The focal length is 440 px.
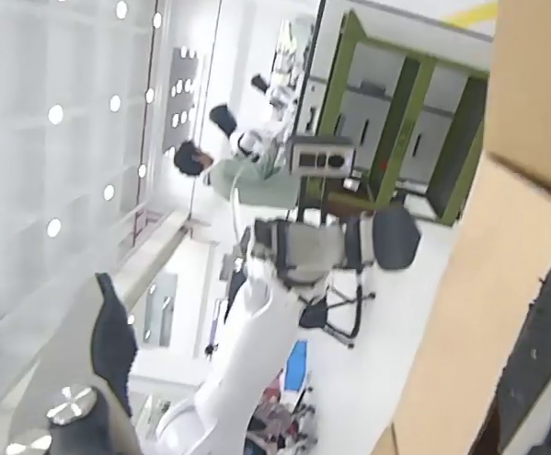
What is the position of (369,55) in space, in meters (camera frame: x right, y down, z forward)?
(0.350, -0.661, 1.661)

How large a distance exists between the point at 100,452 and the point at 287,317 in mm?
450

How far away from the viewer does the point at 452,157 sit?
1.781 metres

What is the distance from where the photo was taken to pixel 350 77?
1.736m

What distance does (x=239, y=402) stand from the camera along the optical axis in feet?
1.872

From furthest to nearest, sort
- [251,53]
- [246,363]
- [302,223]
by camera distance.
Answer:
[251,53] > [246,363] > [302,223]

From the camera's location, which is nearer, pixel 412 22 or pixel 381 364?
pixel 412 22

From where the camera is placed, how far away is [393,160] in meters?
1.764

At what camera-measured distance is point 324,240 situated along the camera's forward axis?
0.392m

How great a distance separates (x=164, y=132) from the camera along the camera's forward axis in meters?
7.029

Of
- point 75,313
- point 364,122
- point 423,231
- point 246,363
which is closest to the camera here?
point 75,313

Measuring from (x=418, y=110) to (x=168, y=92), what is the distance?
5.899m

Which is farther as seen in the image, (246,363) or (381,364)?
(381,364)

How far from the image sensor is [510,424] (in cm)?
7.6

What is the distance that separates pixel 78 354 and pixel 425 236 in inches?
94.12

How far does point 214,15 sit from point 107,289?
7.148 metres

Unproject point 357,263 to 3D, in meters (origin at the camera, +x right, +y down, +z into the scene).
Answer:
(0.070, 0.031, 0.383)

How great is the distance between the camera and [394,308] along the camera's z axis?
8.454 ft

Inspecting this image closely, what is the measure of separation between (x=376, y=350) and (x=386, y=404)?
1.436 feet

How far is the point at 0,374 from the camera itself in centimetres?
513.8

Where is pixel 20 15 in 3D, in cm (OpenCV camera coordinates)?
(-260.3, -216.5, 477.0)

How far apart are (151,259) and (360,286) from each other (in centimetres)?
405.4
